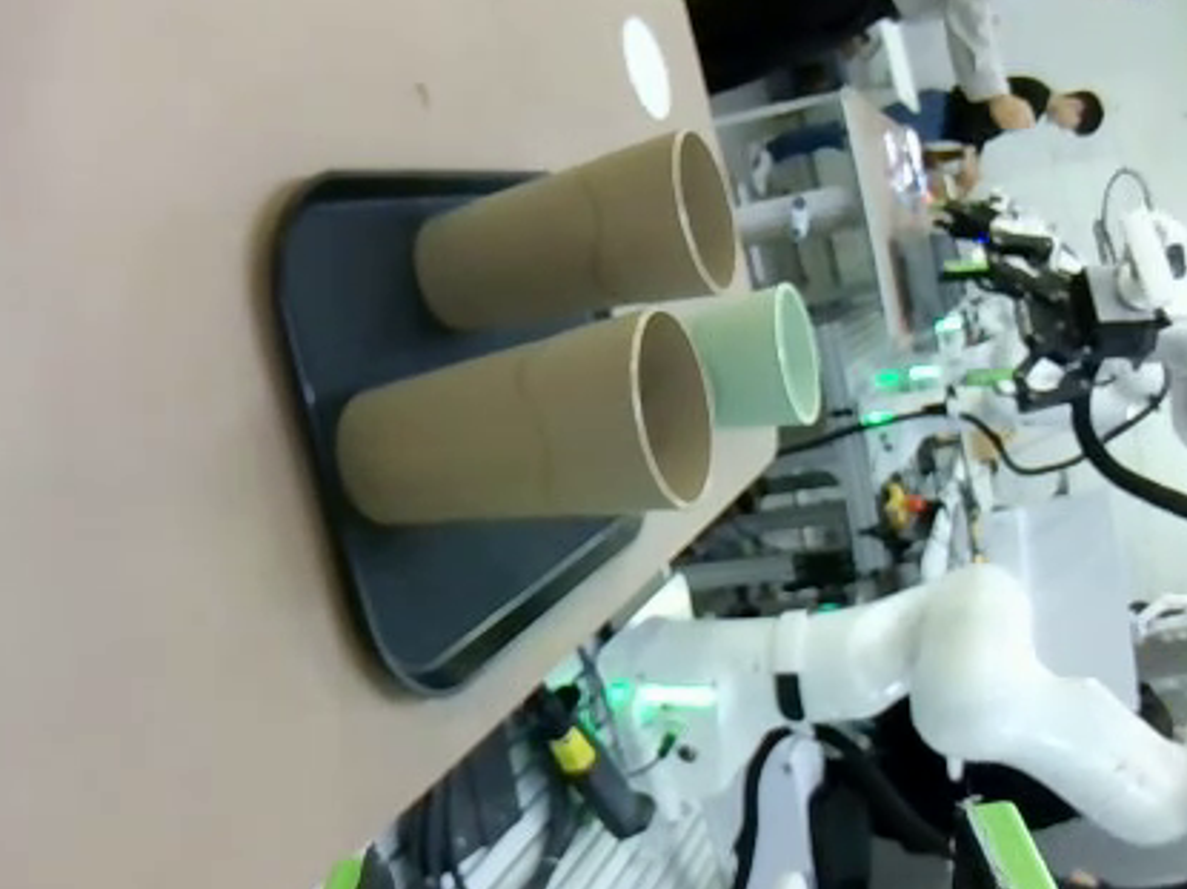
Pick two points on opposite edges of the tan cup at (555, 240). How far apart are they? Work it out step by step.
True span ~ 17.1 cm
Edges: (415, 269), (729, 206)
Apparent span = sqrt((729 - 415)**2 + (269 - 206)**2) = 320 px
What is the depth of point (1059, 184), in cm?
443.2
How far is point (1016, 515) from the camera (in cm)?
244.0
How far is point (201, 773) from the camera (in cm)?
37.1
